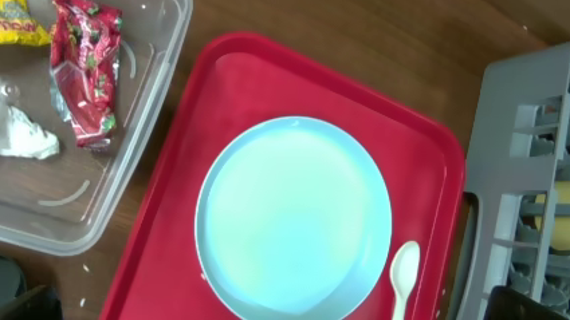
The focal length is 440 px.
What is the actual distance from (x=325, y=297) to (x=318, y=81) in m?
0.201

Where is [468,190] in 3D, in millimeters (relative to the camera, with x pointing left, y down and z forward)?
(-193, 33, 462)

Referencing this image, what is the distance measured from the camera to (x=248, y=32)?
383 mm

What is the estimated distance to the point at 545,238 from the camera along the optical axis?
14.91 inches

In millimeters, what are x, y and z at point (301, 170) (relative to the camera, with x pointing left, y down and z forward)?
(-14, 10, 400)

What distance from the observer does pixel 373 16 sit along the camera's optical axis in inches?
17.96

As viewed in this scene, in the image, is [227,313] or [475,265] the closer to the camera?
[227,313]

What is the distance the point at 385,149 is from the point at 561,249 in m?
0.226

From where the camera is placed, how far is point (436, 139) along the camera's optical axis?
0.465 metres

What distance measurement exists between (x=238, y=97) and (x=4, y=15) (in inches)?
7.24

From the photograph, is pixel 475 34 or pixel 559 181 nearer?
pixel 559 181

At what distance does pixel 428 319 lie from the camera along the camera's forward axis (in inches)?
16.87

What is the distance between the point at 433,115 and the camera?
47.5 centimetres

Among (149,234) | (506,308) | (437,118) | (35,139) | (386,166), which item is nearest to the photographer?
(506,308)

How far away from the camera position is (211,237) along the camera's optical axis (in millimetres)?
362

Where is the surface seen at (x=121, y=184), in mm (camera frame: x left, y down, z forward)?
(100, 15, 264)

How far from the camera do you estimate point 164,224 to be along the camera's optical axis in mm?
351

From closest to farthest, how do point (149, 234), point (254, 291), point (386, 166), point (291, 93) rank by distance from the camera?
point (149, 234) → point (254, 291) → point (291, 93) → point (386, 166)

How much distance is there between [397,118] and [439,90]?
0.072 m

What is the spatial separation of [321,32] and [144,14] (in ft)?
0.592

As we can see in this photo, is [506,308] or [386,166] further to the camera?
[386,166]

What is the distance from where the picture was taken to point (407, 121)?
45.2cm

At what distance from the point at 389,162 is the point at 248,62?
17.3cm
